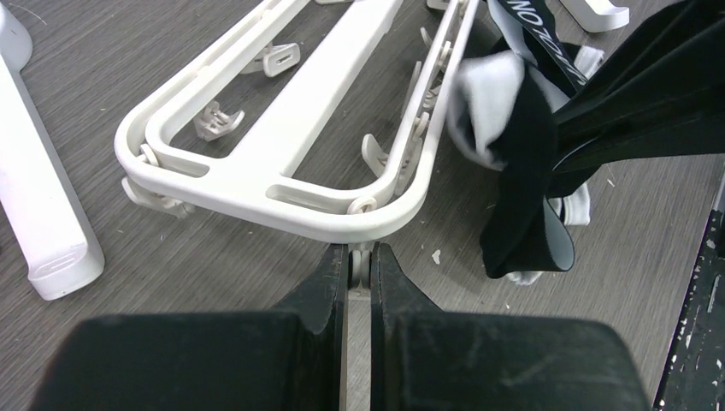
From the lens, the small clip near (360,267) is about 11.1 cm away.
From the lens, the spot at (65,262) is about 19.6 cm away.
From the lens, the spot at (226,283) is about 23.1 cm away.
From the lens, the spot at (470,294) is about 26.2 cm away.
From the lens, the spot at (321,18) is about 31.3 cm away.
From the lens, the spot at (136,306) is about 21.6 cm away.
Relative to the camera, the spot at (680,373) sits at a depth of 27.7 cm.
